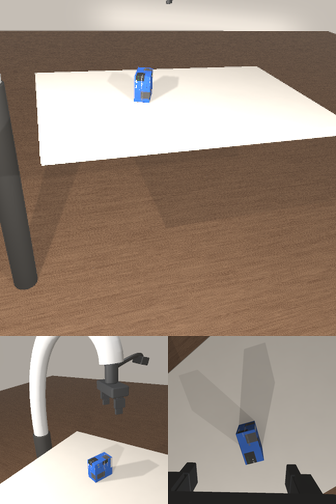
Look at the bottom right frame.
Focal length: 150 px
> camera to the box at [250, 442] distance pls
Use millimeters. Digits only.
333
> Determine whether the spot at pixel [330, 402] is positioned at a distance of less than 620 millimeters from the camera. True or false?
true
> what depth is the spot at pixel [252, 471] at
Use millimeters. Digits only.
435
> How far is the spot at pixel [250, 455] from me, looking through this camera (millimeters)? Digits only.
340
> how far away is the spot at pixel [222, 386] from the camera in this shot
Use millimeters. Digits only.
379
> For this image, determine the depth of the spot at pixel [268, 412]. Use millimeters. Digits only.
394
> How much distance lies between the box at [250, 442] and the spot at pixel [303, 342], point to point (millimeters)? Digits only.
265
